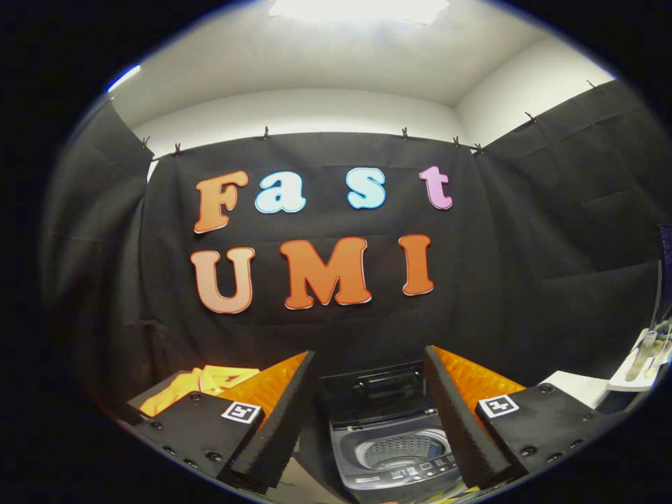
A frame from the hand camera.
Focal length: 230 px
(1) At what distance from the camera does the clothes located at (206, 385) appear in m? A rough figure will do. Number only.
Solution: 0.40
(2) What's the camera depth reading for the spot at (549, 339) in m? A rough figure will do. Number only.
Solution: 0.64
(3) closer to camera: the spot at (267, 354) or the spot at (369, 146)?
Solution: spot at (267, 354)
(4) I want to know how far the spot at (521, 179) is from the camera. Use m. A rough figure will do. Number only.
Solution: 0.88
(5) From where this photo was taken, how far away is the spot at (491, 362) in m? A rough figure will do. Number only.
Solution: 0.91
